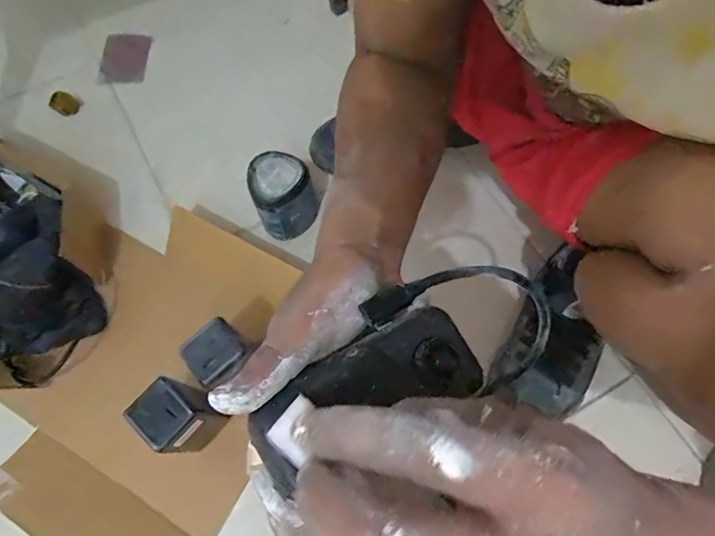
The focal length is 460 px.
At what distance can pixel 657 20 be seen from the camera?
20.4 centimetres

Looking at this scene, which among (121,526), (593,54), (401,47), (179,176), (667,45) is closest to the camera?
(667,45)

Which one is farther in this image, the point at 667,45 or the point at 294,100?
the point at 294,100

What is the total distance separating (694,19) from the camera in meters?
0.192

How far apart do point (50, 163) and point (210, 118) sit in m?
0.286

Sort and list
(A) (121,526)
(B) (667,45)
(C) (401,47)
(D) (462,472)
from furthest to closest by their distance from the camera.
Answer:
1. (A) (121,526)
2. (C) (401,47)
3. (B) (667,45)
4. (D) (462,472)

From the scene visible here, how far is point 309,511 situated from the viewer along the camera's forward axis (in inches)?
5.39

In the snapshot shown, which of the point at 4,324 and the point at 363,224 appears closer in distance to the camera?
the point at 363,224

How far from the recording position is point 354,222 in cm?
27.2

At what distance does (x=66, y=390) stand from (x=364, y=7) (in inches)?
22.07

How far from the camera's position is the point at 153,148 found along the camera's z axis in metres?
0.788

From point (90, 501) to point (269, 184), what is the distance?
423 mm

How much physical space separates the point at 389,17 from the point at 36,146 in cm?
67.3

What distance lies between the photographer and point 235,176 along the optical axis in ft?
3.041

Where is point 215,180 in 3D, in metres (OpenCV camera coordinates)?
(-0.286, -0.176, 0.901)

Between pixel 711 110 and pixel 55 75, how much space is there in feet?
3.074

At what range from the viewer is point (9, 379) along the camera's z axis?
53.6 cm

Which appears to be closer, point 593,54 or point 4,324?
point 593,54

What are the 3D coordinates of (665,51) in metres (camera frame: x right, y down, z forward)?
(0.134, -0.095, 0.207)

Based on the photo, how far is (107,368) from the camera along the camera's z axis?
0.579 m

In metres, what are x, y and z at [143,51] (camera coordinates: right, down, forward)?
(-0.374, -0.378, 0.775)

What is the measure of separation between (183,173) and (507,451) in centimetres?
84.4

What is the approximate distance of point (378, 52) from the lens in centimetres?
37.0
